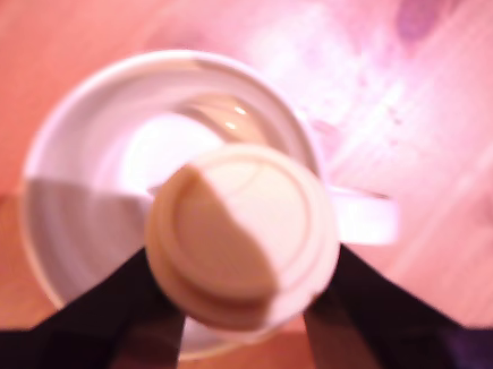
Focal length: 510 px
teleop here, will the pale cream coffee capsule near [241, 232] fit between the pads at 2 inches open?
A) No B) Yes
B
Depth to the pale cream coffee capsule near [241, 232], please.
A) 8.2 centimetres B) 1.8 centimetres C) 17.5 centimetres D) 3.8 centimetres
A
